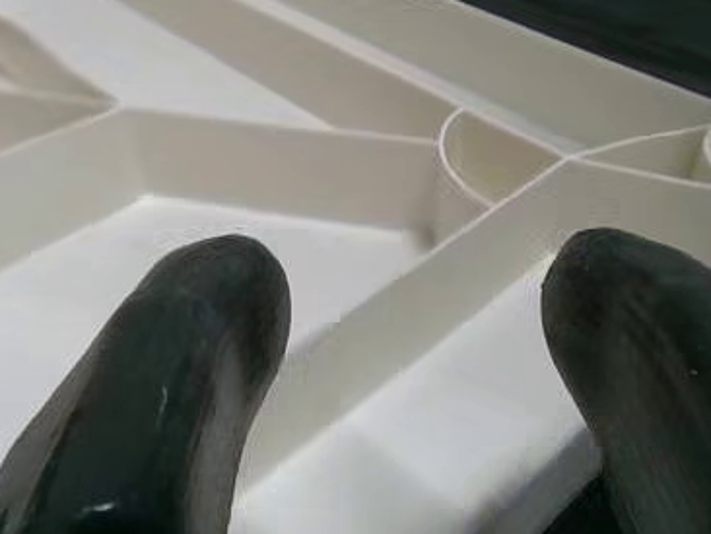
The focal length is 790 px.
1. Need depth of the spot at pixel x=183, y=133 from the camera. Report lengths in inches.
8.5 in.
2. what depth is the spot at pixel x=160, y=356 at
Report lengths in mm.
67 mm.
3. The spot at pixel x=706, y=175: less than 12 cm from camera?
No.
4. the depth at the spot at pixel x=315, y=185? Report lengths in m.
0.214 m.
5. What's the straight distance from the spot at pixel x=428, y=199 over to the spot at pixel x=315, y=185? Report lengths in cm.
3.1 cm.
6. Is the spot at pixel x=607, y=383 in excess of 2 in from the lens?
Yes.
